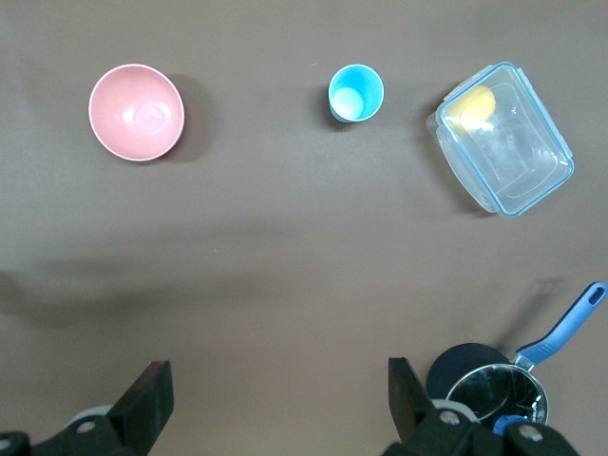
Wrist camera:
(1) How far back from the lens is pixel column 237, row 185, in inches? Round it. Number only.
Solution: 23
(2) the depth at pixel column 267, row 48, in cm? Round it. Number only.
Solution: 57
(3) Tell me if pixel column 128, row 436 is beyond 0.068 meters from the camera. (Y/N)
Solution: Y
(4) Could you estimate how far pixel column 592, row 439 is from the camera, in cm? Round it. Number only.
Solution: 68
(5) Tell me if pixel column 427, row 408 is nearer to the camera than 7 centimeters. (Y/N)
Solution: N
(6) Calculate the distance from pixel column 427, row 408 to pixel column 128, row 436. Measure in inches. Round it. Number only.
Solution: 4
